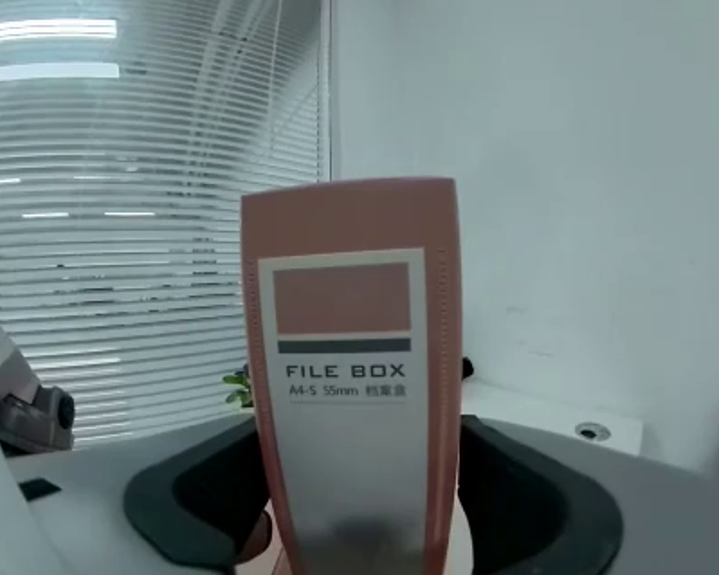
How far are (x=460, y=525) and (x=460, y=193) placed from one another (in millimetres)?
700

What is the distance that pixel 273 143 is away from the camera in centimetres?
60.6

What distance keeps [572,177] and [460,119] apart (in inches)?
13.66

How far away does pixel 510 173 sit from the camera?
56.9cm

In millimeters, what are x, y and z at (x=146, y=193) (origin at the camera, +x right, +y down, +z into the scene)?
(-418, -182, 442)

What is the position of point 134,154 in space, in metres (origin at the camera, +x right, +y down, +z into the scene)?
(-0.446, -0.260, 0.417)

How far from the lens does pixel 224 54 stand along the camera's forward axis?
506 mm

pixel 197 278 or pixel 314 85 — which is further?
pixel 314 85

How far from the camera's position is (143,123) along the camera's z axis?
0.419 metres

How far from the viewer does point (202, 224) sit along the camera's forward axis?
1.693 ft

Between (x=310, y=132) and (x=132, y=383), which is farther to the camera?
(x=310, y=132)

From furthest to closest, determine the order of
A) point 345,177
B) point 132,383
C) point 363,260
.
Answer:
point 345,177
point 132,383
point 363,260

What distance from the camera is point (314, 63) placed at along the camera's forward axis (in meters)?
0.661

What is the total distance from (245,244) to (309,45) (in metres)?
0.911

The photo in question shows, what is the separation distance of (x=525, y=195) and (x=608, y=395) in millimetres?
471

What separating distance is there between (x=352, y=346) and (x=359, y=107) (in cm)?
81.2

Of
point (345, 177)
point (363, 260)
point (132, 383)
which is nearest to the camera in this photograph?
point (363, 260)

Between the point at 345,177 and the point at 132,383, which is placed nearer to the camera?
the point at 132,383

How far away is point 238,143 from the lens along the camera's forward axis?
554mm

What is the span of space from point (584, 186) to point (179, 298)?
2.791 feet

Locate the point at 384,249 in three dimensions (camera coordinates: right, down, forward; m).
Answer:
(0.007, -0.010, 0.074)

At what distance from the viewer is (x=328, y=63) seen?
65.2 centimetres

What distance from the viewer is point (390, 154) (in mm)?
758
